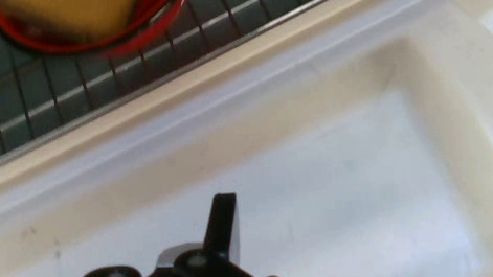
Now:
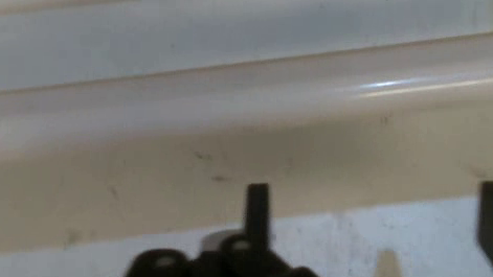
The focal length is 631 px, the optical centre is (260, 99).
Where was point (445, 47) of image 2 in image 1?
out of view
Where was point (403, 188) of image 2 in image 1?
out of view
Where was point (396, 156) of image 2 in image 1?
out of view
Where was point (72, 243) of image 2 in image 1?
out of view
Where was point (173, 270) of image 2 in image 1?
on the gripper
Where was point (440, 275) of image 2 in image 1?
out of view
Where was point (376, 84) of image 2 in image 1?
out of view
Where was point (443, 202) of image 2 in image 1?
out of view
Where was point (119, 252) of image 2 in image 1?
out of view
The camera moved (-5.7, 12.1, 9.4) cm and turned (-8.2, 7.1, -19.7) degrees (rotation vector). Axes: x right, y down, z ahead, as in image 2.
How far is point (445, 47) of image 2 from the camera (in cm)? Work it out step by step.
In image 1: out of view, so can't triangulate
Depth by eye ≈ 18.7 cm
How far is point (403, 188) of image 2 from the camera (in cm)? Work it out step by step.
In image 1: out of view, so can't triangulate
Depth by eye ≈ 28.6 cm
